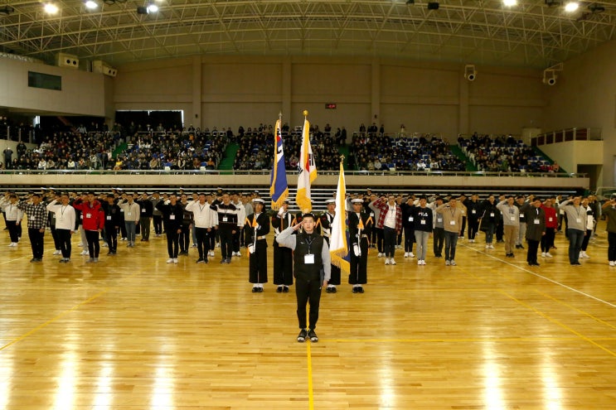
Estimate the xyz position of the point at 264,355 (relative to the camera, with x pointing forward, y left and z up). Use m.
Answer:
(6.09, 0.51, -1.75)

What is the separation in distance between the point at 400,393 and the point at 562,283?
7041mm

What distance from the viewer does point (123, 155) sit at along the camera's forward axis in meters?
34.2

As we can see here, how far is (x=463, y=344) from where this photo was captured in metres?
6.59

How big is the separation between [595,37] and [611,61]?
5.48ft

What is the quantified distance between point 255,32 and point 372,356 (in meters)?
32.2

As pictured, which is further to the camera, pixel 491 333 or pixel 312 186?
pixel 312 186

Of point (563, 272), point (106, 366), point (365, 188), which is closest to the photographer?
point (106, 366)

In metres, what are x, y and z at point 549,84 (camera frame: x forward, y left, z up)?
(37.59, -17.22, 8.58)

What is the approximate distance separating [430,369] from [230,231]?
7.86 m

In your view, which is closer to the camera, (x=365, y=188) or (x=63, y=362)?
(x=63, y=362)

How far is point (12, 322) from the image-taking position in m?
7.41

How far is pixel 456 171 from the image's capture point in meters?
31.3

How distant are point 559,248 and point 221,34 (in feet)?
87.6

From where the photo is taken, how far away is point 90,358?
595 cm

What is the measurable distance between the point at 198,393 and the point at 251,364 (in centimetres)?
89

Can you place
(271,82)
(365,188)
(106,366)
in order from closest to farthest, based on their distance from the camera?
(106,366), (365,188), (271,82)

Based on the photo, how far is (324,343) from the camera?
6590 millimetres

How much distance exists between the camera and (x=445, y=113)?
3938 cm

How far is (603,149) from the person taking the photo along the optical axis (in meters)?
31.5

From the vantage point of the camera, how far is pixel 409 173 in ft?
102

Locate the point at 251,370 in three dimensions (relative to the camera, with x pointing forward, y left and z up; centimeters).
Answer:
(561, 60, -177)

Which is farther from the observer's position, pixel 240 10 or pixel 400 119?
pixel 400 119
